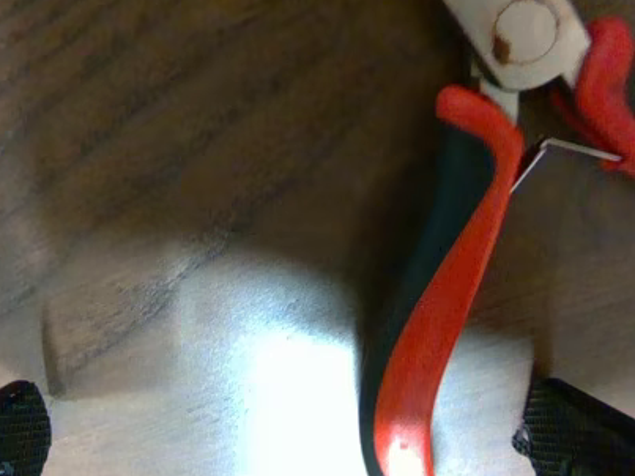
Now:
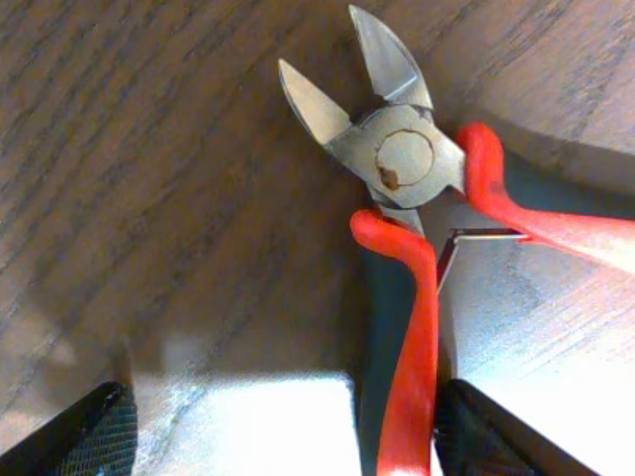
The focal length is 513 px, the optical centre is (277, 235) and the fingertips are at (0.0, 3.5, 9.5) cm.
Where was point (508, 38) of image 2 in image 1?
out of view
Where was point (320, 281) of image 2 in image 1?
[383, 158]
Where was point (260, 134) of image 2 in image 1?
out of view
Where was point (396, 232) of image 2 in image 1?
[490, 111]
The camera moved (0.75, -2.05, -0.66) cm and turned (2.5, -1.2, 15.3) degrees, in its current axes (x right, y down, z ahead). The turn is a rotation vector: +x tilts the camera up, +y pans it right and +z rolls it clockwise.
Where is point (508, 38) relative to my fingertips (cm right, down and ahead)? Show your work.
Same point in image 1: out of view, so can't triangulate
Depth by eye ≈ 7.7 cm
Right of the camera = (x − centre x) × depth / focal length = (508 − 277) × 7.7 / 513 = 3.5 cm
Down from the camera = (y − centre y) × depth / focal length = (38 − 235) × 7.7 / 513 = -3.0 cm
Offset = (right, down, depth) − fingertips = (3.5, -3.0, 7.7) − (0.0, 3.5, 9.5) = (3.5, -6.5, -1.8) cm
Is that point where the fingertips would close? no
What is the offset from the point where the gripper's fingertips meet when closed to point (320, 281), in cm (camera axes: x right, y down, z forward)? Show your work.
Same point in image 1: (383, 158)
Lens distortion: small
Corrected for the turn = (383, 158) rotated by (-2.5, 1.2, -15.3) degrees = (372, 154)
Parallax in y = 154 − 281 = -127 px
Pixels from centre = 154 − 235 = -81 px
Depth = (focal length × move down − pixels from centre × move ahead) / parallax = (513 × (-2.05) − (-81) × (-0.66)) / (-127) = (-1051.65 − 53.46) / (-127) = -1105.11 / (-127) = 8.7 cm
Right of the camera = (x − centre x) × depth / focal length = (320 − 277) × 8.7 / 513 = 0.7 cm
Down from the camera = (y − centre y) × depth / focal length = (281 − 235) × 8.7 / 513 = 0.8 cm
Offset = (right, down, depth) − fingertips = (0.7, 0.8, 8.7) − (0.0, 3.5, 9.5) = (0.7, -2.7, -0.8) cm
Is that point where the fingertips would close? no
